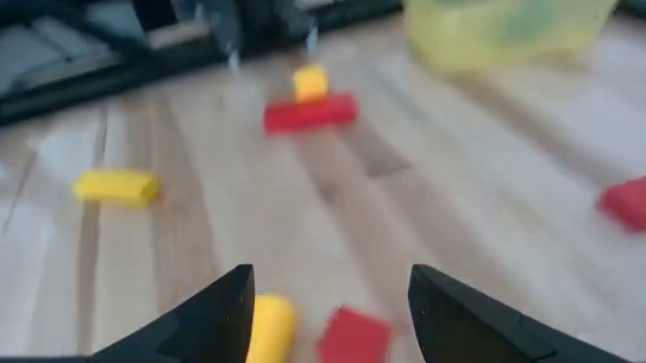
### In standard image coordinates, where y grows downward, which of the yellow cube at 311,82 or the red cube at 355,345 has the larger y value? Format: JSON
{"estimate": "the red cube"}

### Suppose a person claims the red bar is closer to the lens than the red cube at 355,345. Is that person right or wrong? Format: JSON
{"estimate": "wrong"}

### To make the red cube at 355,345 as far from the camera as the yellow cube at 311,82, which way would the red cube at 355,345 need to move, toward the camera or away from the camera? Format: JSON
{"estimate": "away from the camera"}

